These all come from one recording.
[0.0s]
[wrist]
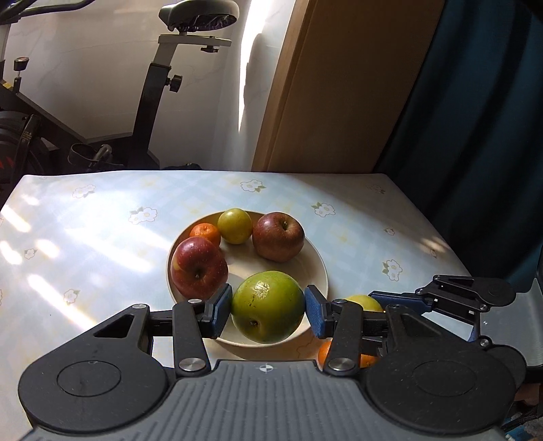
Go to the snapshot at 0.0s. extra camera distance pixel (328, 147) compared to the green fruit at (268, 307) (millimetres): 403
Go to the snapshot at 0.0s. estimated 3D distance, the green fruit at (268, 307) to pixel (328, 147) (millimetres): 478
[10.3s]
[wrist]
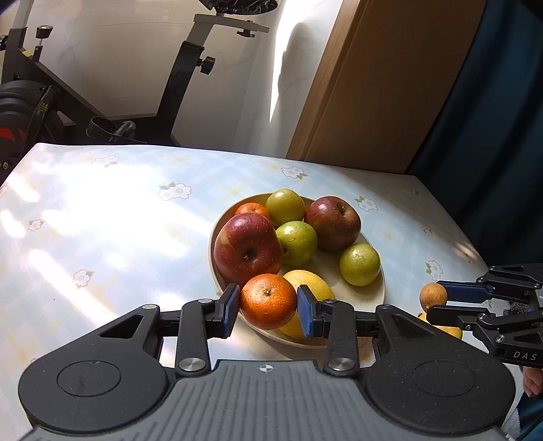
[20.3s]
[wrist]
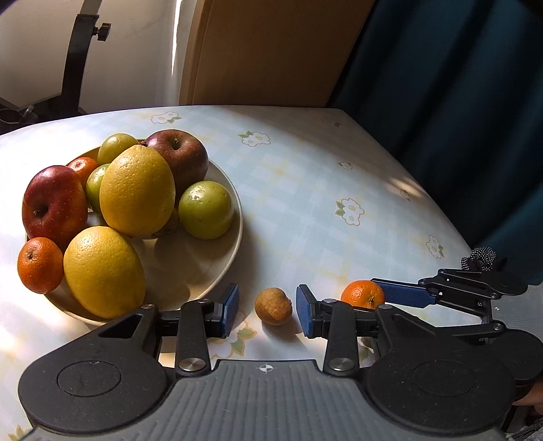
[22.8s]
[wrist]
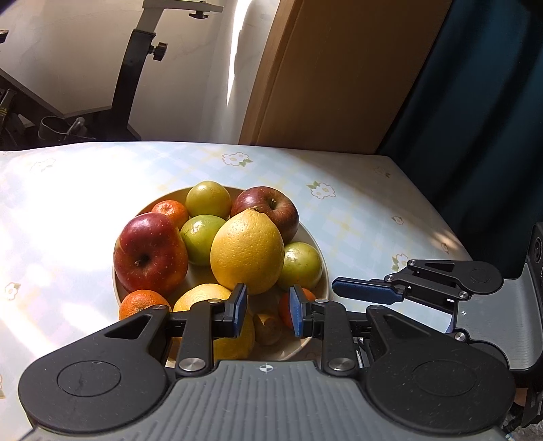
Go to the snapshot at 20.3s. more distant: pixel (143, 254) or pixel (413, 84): pixel (413, 84)
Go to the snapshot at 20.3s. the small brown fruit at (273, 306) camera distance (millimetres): 174
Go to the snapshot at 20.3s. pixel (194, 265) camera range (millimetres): 195
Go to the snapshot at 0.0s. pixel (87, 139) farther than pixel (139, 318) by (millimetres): 543
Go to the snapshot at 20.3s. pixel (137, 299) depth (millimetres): 141
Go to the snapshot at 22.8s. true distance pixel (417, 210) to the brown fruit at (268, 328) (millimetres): 387
